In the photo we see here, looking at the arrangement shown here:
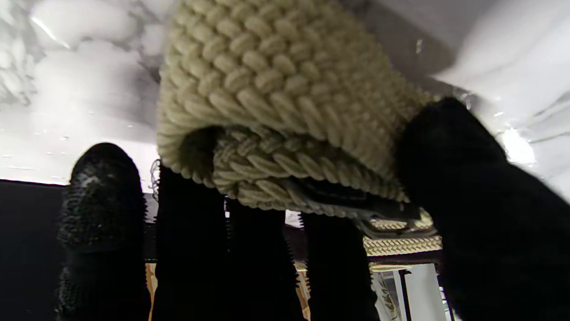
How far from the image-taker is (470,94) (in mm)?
120

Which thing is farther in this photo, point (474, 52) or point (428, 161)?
point (474, 52)

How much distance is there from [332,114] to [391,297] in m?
1.487

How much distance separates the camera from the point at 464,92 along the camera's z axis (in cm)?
11.9

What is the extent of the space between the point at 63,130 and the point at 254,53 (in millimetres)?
90

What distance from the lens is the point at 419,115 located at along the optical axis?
77 mm

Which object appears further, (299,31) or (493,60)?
(493,60)

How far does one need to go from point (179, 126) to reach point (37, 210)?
127mm

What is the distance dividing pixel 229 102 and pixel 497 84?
9.9 centimetres

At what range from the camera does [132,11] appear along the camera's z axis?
0.072 meters

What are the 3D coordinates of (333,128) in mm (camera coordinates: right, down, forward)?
(9, -6, 65)

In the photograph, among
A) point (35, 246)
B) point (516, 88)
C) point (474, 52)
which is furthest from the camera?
point (35, 246)

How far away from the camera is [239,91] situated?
0.205 feet

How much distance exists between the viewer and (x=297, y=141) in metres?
0.070

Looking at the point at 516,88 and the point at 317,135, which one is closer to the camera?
the point at 317,135

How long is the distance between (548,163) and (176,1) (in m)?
0.226

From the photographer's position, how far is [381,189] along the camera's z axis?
7.8 centimetres

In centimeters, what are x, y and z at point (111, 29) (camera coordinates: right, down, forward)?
(-4.1, -3.1, 7.5)

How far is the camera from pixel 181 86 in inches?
2.62

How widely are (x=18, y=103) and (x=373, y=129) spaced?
105mm

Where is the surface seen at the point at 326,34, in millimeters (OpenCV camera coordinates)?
(8, -25, 67)

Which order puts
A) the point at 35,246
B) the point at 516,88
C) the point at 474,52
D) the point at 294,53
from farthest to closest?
the point at 35,246 > the point at 516,88 > the point at 474,52 > the point at 294,53

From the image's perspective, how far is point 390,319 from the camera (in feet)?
4.255
